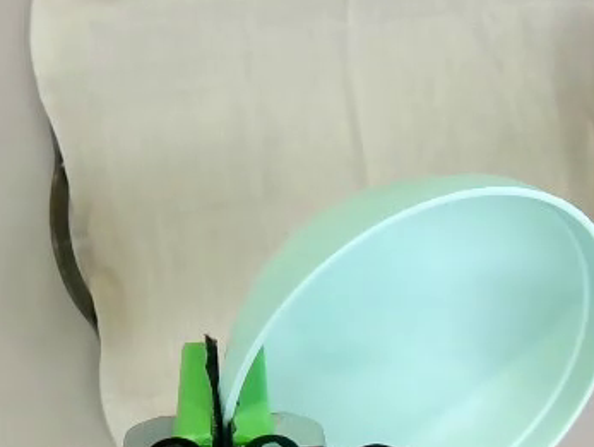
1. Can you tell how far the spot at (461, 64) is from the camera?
Around 16.8 in.
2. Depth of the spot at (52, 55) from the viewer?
The spot at (52, 55) sits about 14.3 in away.
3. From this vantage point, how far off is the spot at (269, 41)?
About 15.8 in.
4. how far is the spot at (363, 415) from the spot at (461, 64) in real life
Estimated: 12.4 in.
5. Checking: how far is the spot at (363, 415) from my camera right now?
Its depth is about 7.2 in.
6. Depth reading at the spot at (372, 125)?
The depth is 16.7 in.
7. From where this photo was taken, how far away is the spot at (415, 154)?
The camera is 16.9 in from the spot at (415, 154).
